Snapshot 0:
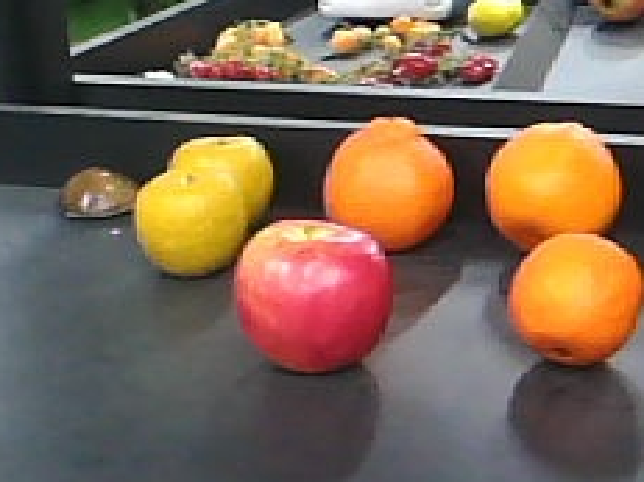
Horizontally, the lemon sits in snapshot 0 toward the left.
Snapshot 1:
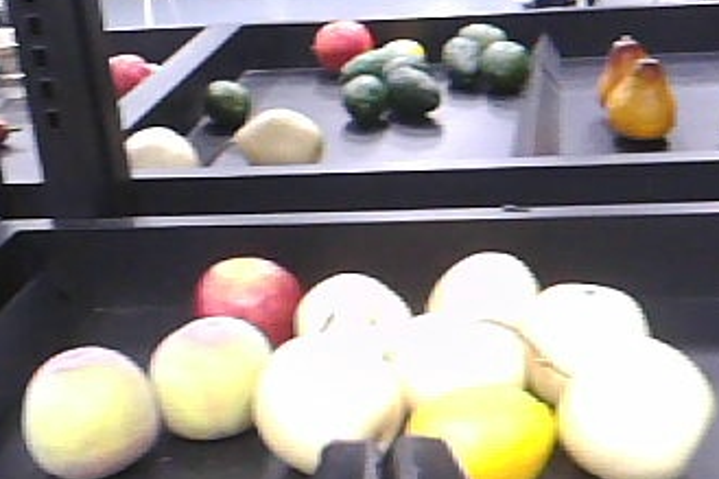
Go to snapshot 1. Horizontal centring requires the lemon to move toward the left.
